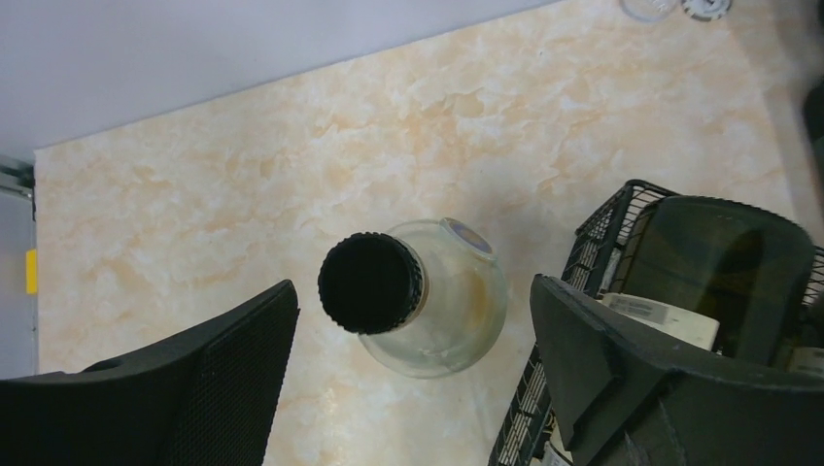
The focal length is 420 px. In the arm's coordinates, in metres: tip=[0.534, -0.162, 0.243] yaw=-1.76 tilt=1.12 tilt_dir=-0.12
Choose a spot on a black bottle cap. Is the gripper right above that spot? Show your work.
Black bottle cap: pixel (370, 281)
Where the gripper would land: (418, 287)
Gap right in the image ≈ -0.008 m
Gap up in the image ≈ -0.002 m
Image right, in the arm's axes = (cos(yaw), sin(yaw)) = (cos(-1.76), sin(-1.76)) = (-0.188, -0.982)
Image up, in the arm's axes = (-sin(yaw), cos(yaw)) = (0.982, -0.188)
Move = gap right * image right + gap up * image up = -0.008 * (-0.188, -0.982) + (-0.002) * (0.982, -0.188) = (0.000, 0.008) m
Goal = tip + move = (0.534, -0.162) + (0.000, 0.008) = (0.534, -0.154) m
Length of the move = sqrt(0.000^2 + 0.008^2) = 0.008 m
Lined up (within 0.02 m)? 0.008 < 0.02, so yes
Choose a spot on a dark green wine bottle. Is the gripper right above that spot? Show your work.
Dark green wine bottle: pixel (716, 257)
Where the gripper would land: (418, 287)
Gap right in the image ≈ 0.119 m
Gap up in the image ≈ 0.015 m
Image right, in the arm's axes = (cos(yaw), sin(yaw)) = (cos(-1.76), sin(-1.76)) = (-0.188, -0.982)
Image up, in the arm's axes = (-sin(yaw), cos(yaw)) = (0.982, -0.188)
Move = gap right * image right + gap up * image up = 0.119 * (-0.188, -0.982) + 0.015 * (0.982, -0.188) = (-0.008, -0.120) m
Goal = tip + move = (0.534, -0.162) + (-0.008, -0.120) = (0.526, -0.282) m
Length of the move = sqrt((-0.008)^2 + (-0.120)^2) = 0.120 m
Lined up (within 0.02 m)? 0.120 >= 0.02, so no
